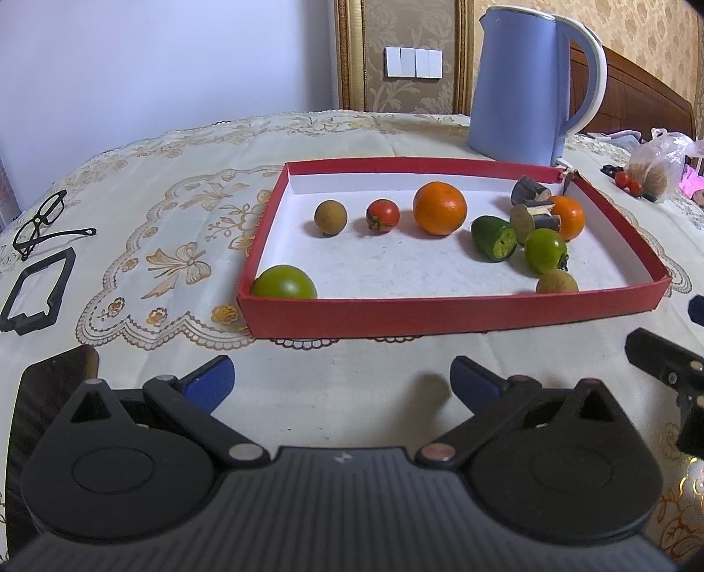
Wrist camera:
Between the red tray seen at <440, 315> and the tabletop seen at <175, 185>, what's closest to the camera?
It looks like the red tray is nearer.
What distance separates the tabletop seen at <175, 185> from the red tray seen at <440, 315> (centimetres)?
Estimated: 36.1 cm.
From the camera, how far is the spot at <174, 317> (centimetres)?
19.7 cm, roughly.
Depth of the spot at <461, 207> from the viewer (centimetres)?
The depth is 23.6 cm.
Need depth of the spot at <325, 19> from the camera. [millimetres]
Somewhere near 711 mm.
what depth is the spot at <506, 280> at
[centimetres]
I'd estimate 21.3 cm.
